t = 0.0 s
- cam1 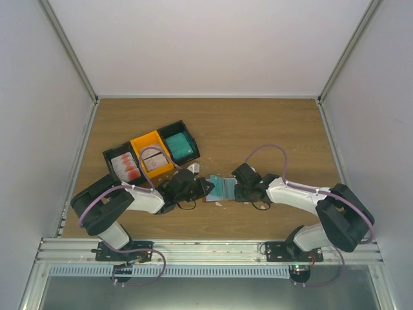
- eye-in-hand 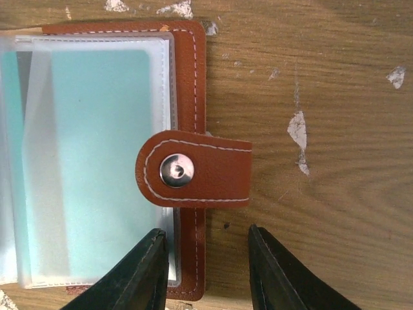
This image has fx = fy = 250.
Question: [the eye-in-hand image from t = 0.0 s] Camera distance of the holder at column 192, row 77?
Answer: I'd estimate 8.8 cm.

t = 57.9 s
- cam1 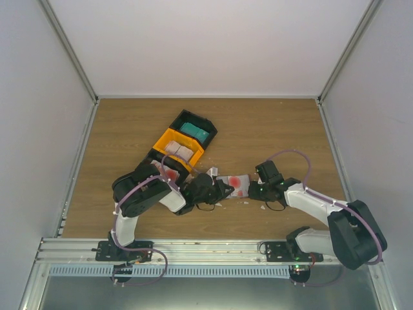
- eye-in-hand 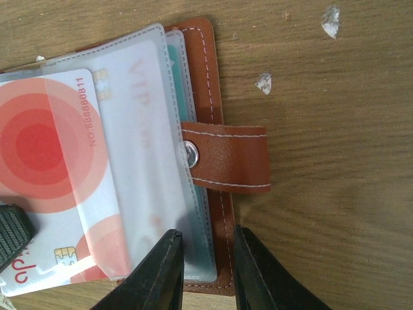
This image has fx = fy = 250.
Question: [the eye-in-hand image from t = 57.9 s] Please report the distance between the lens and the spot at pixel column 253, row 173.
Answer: Roughly 8.0 cm.

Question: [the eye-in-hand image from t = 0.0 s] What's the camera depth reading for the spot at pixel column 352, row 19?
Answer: Around 8.4 cm.

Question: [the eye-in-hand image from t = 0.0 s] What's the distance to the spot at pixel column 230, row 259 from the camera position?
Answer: The depth is 9.9 cm.

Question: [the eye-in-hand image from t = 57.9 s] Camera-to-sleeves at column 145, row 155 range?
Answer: Maybe 9.2 cm.

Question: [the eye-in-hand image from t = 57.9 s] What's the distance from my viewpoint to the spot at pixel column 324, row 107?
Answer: About 8.3 cm from the camera.

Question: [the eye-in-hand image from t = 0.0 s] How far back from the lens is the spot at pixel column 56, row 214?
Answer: It's 9.5 cm away.

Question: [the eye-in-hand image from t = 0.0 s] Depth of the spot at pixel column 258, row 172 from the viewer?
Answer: About 9.4 cm.

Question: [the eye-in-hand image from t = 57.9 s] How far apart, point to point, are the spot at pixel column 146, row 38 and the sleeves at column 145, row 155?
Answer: That's roughly 4.1 cm.

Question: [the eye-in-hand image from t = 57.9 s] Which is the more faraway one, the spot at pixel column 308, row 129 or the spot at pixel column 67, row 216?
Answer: The more distant is the spot at pixel column 67, row 216.

